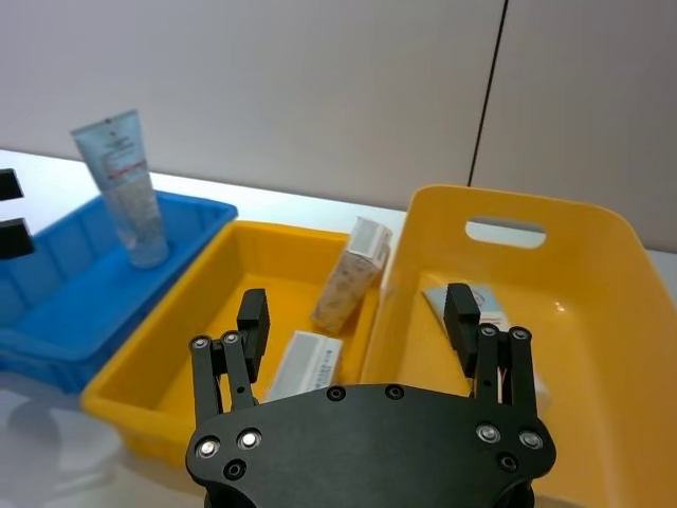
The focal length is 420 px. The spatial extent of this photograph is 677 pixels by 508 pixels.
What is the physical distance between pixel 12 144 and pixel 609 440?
93.7 centimetres

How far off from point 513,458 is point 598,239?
35.6cm

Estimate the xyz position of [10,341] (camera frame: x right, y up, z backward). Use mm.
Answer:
(-251, -67, -312)

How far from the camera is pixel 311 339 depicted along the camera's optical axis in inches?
10.59

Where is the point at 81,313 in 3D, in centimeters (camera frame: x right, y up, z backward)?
(-26.6, -6.3, -42.4)

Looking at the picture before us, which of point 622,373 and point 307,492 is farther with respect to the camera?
point 622,373

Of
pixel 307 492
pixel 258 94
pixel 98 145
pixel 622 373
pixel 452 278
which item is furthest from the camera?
pixel 258 94

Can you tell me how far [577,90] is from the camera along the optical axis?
42.9 cm

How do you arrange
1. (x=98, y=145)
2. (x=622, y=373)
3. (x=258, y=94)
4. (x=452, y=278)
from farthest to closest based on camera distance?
(x=258, y=94)
(x=452, y=278)
(x=98, y=145)
(x=622, y=373)

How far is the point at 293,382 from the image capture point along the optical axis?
24.2 centimetres

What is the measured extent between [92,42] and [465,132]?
50.8 cm

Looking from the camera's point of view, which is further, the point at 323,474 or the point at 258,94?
the point at 258,94

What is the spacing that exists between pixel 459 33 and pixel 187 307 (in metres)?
0.38

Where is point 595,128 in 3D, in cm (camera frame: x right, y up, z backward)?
(27.6, 13.4, -44.6)

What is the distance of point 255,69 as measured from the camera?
515 millimetres

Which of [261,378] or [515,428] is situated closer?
[515,428]

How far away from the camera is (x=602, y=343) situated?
0.37 m

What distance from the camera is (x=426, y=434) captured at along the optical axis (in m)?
0.11

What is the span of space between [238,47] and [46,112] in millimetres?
375

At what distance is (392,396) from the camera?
0.391 ft

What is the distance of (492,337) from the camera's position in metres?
0.15

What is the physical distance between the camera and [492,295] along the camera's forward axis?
1.388 feet
